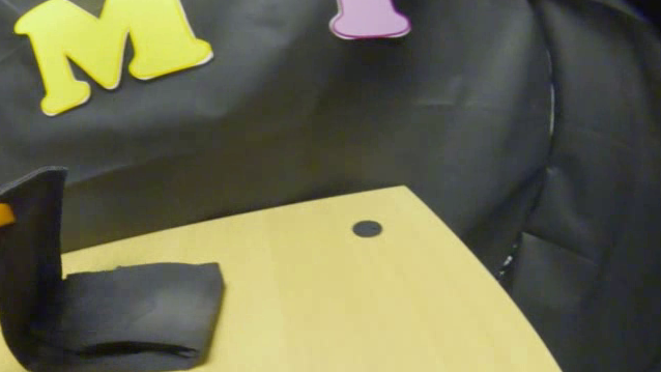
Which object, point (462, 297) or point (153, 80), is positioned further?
point (153, 80)

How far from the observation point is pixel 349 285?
449mm

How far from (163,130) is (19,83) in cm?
35.9

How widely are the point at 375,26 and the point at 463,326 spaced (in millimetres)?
570

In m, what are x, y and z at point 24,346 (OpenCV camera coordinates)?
(-0.447, 0.245, 0.277)

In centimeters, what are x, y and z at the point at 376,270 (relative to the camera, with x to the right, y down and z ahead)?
(7.0, 13.6, 46.9)

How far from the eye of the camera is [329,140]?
25.70 inches

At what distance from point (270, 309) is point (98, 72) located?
582 millimetres

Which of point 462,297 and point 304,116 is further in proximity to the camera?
point 304,116

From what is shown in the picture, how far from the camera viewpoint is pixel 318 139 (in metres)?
0.647

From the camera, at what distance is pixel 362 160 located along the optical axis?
2.233ft

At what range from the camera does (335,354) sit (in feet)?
1.098

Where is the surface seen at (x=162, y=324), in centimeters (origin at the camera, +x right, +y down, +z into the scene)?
(-21.3, 19.8, 35.0)

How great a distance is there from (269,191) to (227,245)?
16.0cm

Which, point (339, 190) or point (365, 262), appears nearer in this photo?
point (365, 262)

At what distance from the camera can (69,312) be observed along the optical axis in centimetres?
35.5

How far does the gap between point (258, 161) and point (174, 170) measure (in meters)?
0.168

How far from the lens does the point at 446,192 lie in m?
0.722

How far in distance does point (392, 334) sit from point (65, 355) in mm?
468

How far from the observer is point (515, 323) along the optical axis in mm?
319

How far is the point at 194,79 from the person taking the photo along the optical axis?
0.556 meters
